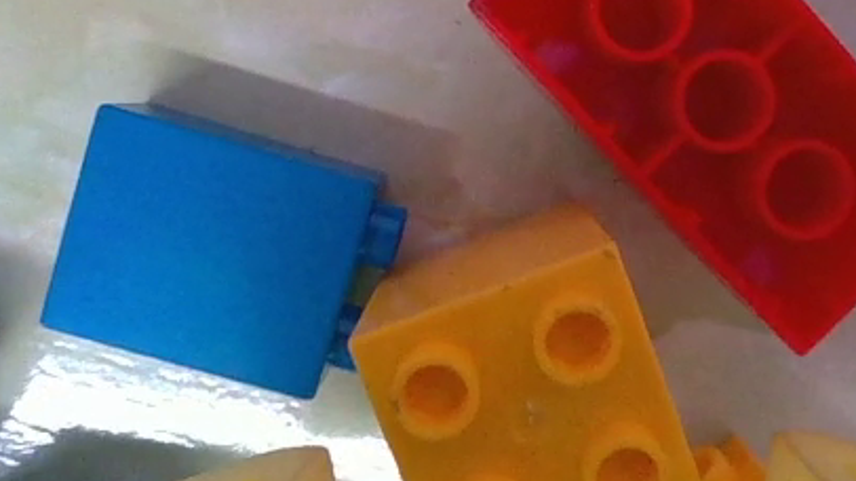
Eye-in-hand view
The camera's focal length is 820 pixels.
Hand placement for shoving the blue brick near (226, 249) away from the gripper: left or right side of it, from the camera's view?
right
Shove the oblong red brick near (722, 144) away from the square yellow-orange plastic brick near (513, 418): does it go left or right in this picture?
right
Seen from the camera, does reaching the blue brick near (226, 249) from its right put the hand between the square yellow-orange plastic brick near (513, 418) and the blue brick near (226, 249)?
yes
